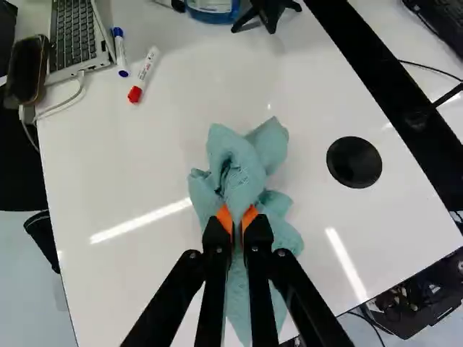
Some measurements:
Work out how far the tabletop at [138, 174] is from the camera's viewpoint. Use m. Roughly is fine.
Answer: about 0.29 m
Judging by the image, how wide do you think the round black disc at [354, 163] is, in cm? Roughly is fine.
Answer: about 9 cm
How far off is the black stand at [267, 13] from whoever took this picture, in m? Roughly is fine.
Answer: about 0.28 m
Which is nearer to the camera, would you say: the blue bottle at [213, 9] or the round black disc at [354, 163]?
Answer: the round black disc
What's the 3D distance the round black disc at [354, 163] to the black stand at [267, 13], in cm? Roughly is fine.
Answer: about 28 cm
